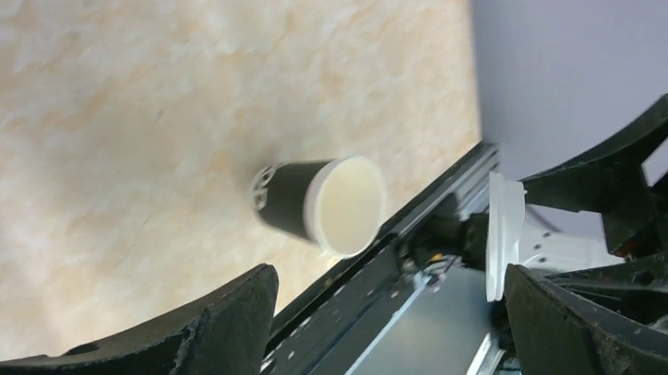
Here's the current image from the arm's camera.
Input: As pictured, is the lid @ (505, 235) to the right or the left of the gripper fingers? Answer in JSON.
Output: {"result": "right"}
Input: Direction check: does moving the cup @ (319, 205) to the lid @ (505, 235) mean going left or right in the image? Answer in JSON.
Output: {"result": "right"}
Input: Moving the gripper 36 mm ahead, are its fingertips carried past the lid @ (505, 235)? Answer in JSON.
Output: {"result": false}
